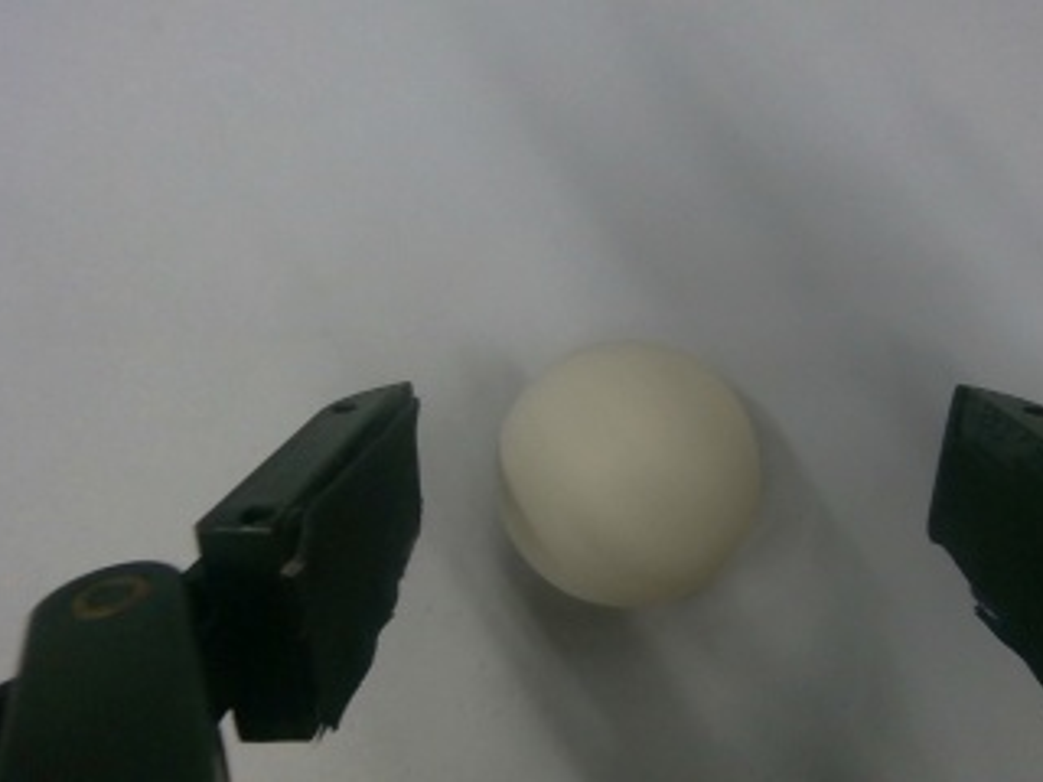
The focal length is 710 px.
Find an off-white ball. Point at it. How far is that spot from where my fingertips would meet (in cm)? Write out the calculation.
Where the fingertips would meet: at (661, 431), depth ~ 11.2 cm
Off-white ball: at (627, 434), depth ~ 9.4 cm
Forward = object depth - fingertip depth = 9.4 - 11.2 = -1.8 cm
Right of the fingertips ~ -0.6 cm
Down from the fingertips ~ -0.1 cm
Straight-line distance = sqrt(forward**2 + right**2 + down**2) = sqrt((-1.8)**2 + (-0.6)**2 + (-0.1)**2) = 1.9 cm
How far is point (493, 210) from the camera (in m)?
0.14
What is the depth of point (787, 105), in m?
0.14
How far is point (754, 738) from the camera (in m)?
0.12
